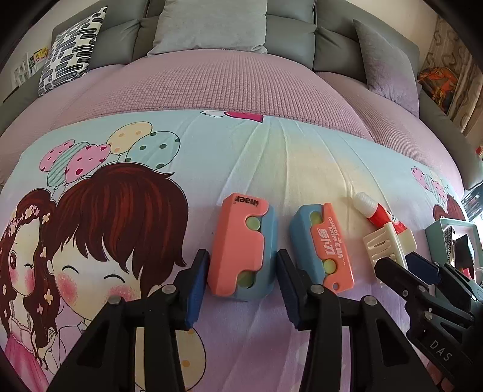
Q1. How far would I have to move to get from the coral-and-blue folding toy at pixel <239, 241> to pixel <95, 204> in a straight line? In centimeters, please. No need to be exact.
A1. Estimated: 13 cm.

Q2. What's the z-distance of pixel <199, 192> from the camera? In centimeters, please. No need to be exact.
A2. Pixel <199, 192> sits about 14 cm away.

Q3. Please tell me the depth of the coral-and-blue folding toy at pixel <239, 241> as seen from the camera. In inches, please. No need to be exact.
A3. Maybe 4 in.

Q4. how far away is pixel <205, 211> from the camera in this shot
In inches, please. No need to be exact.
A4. Roughly 5 in from the viewpoint.

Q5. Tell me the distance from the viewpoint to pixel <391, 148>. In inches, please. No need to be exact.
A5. Somewhere near 12 in.

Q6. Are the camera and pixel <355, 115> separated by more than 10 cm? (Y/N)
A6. Y.

